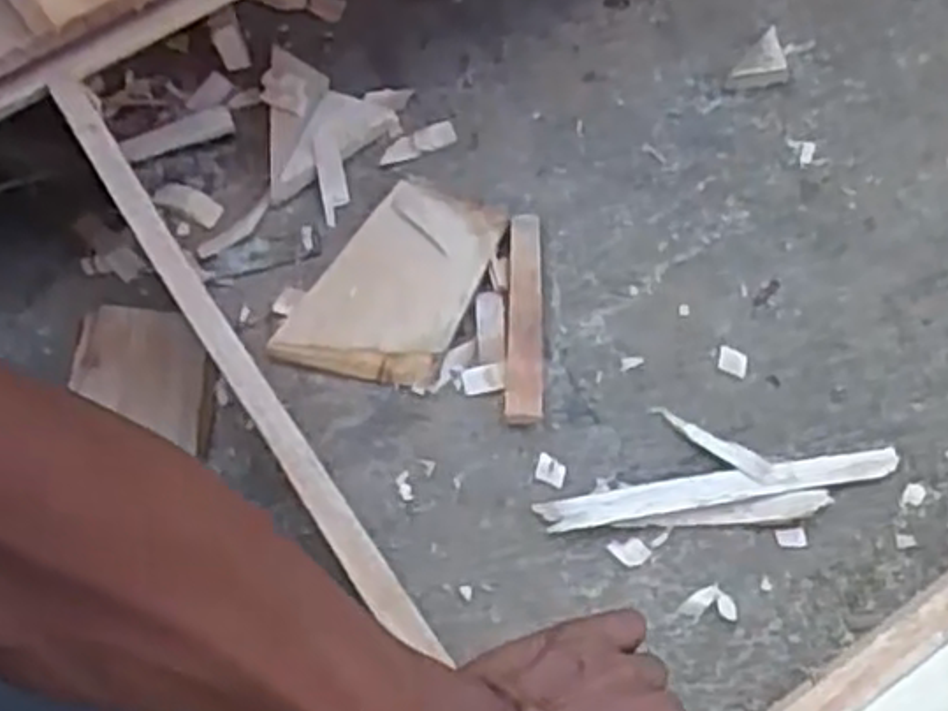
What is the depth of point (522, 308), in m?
0.737
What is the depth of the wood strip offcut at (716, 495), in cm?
69.3
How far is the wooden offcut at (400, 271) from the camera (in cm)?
74.8
